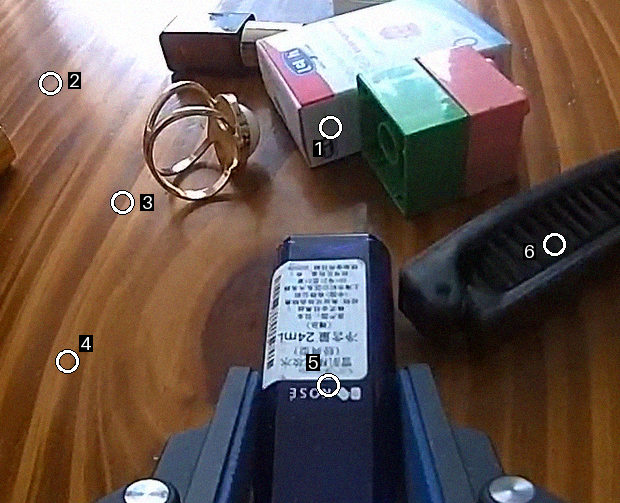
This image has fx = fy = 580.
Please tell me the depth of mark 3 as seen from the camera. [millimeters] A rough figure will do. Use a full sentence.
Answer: The camera is separated from mark 3 by 183 millimetres.
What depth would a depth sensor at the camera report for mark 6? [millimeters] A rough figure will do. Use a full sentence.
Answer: Relative to the camera, mark 6 sits at a depth of 134 millimetres.
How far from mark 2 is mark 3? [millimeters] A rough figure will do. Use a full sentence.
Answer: The Euclidean distance from mark 3 to mark 2 measures 102 millimetres.
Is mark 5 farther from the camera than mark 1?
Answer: No
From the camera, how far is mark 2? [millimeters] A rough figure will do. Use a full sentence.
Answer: From the viewpoint of this photo, mark 2 is 241 millimetres away.
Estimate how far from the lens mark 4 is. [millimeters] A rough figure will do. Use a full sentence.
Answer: The distance between the camera and mark 4 comes out to 148 millimetres.
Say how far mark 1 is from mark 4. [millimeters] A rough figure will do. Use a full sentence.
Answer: The vector from mark 1 to mark 4 has a length of 101 millimetres.
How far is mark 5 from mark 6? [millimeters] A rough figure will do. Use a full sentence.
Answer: A straight line from mark 5 to mark 6 would be 67 millimetres long.
